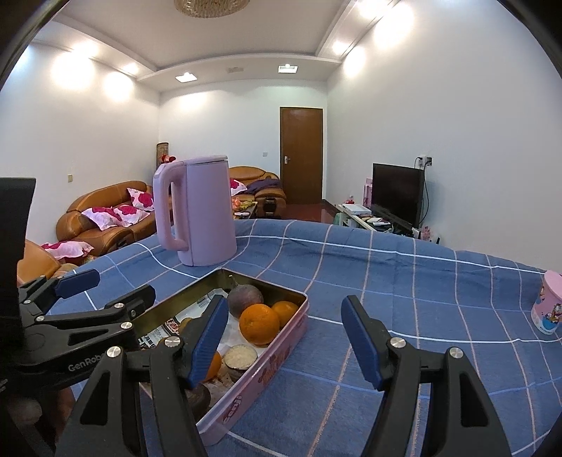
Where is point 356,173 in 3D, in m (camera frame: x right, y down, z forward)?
(1.023, -0.945, 2.782)

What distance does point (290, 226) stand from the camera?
468mm

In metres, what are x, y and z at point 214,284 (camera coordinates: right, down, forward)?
(-0.105, 0.065, 0.313)

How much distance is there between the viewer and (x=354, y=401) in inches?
6.09

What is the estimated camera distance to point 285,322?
24.4cm

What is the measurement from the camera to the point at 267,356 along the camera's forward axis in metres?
0.174

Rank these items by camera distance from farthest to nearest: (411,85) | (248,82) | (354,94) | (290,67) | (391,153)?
(248,82) → (290,67) → (354,94) → (391,153) → (411,85)

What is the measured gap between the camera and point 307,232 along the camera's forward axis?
0.445m

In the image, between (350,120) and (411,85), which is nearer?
(411,85)

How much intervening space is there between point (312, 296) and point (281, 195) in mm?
3115

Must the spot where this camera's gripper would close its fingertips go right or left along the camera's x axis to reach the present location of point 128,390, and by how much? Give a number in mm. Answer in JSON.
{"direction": "left", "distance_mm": 58}

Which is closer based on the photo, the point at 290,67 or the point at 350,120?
the point at 350,120

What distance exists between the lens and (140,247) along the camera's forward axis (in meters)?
0.422

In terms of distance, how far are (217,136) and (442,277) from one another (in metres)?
4.441

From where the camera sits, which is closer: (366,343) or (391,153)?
(366,343)

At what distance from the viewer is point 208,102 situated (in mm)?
3571

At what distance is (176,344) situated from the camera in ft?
0.233

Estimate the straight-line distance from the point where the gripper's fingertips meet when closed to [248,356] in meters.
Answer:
0.095

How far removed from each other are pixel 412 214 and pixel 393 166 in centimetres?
46.7

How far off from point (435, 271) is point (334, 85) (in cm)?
416.6

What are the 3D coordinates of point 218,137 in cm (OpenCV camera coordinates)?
(-130.3, -209.0, 384.0)

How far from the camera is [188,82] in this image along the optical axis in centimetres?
322.3

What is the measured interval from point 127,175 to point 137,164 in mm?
391

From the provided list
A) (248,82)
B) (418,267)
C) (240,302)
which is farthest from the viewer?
(248,82)

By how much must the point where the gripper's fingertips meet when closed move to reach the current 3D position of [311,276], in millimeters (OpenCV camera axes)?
(49, 25, 248)

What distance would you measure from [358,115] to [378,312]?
3.002 metres

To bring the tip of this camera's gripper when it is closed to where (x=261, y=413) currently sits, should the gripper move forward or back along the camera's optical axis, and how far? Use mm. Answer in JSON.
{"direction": "forward", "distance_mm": 20}
